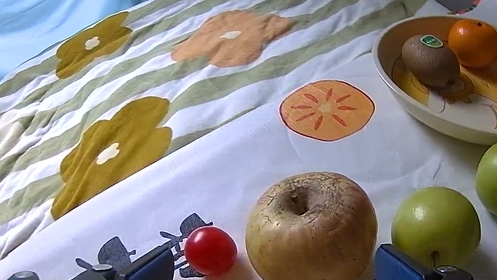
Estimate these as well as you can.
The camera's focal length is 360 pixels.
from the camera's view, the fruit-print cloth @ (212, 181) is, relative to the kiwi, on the left.
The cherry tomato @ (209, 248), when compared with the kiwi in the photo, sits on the left.
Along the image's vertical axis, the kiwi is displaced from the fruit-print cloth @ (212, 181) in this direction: up.
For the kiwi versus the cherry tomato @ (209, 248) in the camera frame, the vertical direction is up.
